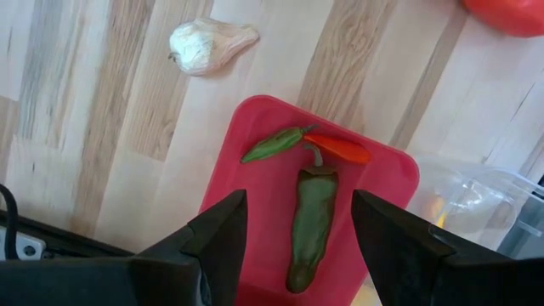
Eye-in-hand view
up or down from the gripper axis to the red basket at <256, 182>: Down
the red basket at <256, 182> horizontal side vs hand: Left
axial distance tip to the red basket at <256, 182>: 12.5 centimetres
